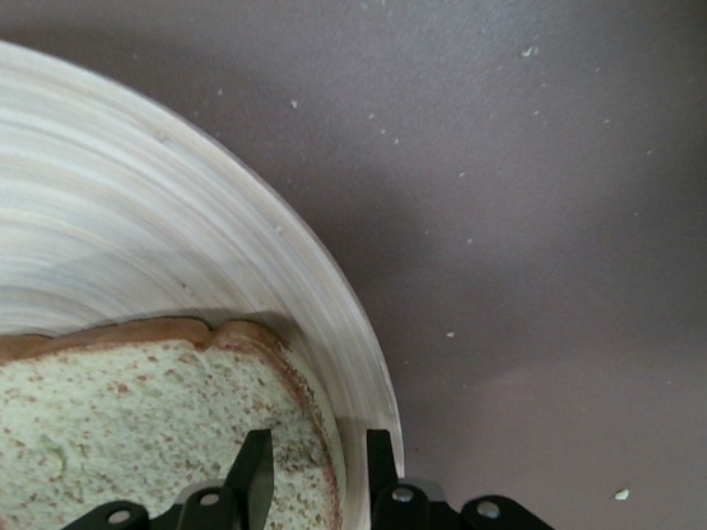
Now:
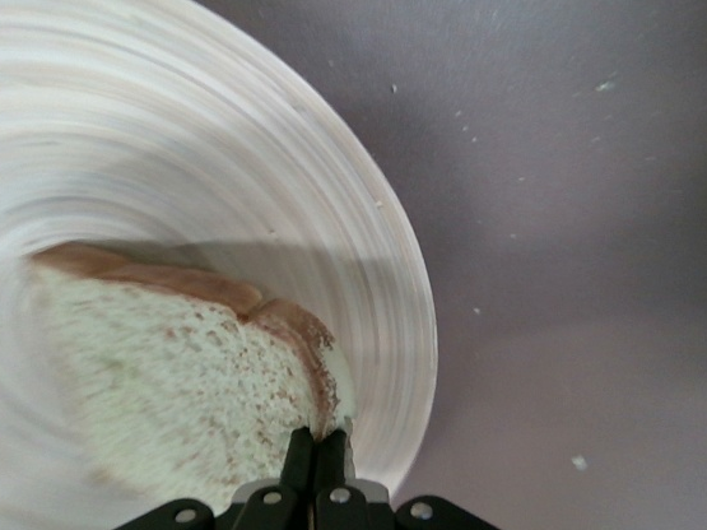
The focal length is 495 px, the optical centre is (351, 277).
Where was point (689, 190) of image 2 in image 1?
[664, 148]
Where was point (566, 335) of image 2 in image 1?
[563, 346]
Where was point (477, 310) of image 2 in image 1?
[450, 334]
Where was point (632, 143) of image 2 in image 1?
[580, 108]
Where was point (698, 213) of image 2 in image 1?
[683, 173]
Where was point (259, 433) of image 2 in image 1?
hidden
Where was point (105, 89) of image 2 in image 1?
out of view
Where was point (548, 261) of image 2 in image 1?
[518, 263]
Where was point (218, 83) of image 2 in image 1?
[78, 132]
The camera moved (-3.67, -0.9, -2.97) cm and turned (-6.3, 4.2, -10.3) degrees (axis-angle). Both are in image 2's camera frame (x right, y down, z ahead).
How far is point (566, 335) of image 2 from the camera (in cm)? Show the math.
Match in image 1: (563, 346)
Lens distortion: small
With the camera's turn undone = (563, 346) rotated by (6.3, -4.2, 10.3) degrees = (509, 322)
Shift in x = 509 − 566 = -57 px
Pixels from centre = 509 − 351 = 158 px
Depth = (focal length × move right − pixels from centre × move ahead) ÷ shift = (495 × (-3.67) − 158 × (-2.97)) ÷ (-57) = (-1816.65 − (-469.26)) ÷ (-57) = -1347.39 ÷ (-57) = 23.6 cm
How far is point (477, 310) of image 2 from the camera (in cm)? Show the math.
Match in image 1: (450, 334)
Lens distortion: small
With the camera's turn undone = (450, 334) rotated by (6.3, -4.2, 10.3) degrees = (406, 292)
Shift in x = 406 − 477 = -71 px
Pixels from centre = 406 − 351 = 55 px
Depth = (focal length × move right − pixels from centre × move ahead) ÷ shift = (495 × (-3.67) − 55 × (-2.97)) ÷ (-71) = (-1816.65 − (-163.35)) ÷ (-71) = -1653.3 ÷ (-71) = 23.3 cm
